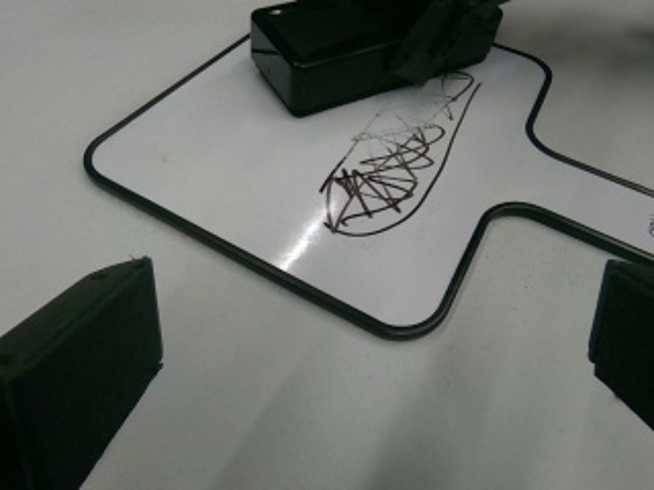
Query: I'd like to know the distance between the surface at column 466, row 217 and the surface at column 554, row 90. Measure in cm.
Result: approx. 11.9 cm
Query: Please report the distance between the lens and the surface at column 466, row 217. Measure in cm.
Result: approx. 17.9 cm
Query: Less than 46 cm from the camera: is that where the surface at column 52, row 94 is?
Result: yes
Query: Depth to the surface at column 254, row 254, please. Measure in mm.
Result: approx. 163 mm
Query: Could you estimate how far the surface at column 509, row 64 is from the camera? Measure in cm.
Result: approx. 25.1 cm
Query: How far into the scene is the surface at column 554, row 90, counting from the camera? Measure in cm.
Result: approx. 24.1 cm
